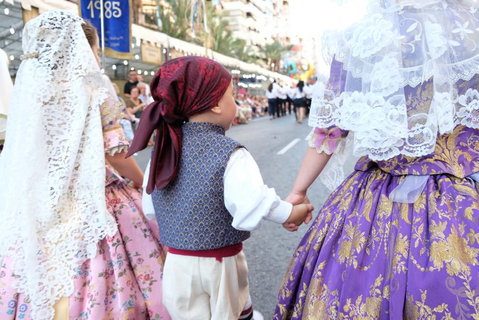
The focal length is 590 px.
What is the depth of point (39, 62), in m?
1.582
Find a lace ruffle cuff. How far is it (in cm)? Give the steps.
Position in the image: (325, 139)
Opposite edges: (307, 141), (347, 135)
Size in pixels = √((347 − 307)² + (141 − 135)²) = 40 px
Actual size ≈ 9.6 cm
Depth = focal length × actual size ÷ size in pixels = 590 × 9.6 ÷ 40 = 141.6 cm
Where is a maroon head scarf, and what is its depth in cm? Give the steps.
Position in the image: (175, 109)
Opposite edges: (146, 191), (203, 58)
Size in pixels = √((203 − 146)² + (191 − 58)²) = 145 px
Actual size ≈ 36.2 cm
Depth = focal length × actual size ÷ size in pixels = 590 × 36.2 ÷ 145 = 147.3 cm
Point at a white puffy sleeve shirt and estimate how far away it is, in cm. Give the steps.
Position in the image: (245, 194)
Opposite edges: (147, 169), (292, 207)
Size in pixels = √((292 − 147)² + (207 − 169)²) = 150 px
Actual size ≈ 35.9 cm
Depth = focal length × actual size ÷ size in pixels = 590 × 35.9 ÷ 150 = 141.2 cm
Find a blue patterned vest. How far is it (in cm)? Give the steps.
Position in the image: (199, 193)
Opposite edges: (192, 249), (206, 123)
Size in pixels = √((206 − 192)² + (249 − 123)²) = 127 px
Actual size ≈ 31.4 cm
Depth = focal length × actual size ÷ size in pixels = 590 × 31.4 ÷ 127 = 145.9 cm
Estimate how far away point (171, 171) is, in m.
1.462
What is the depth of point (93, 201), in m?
1.615
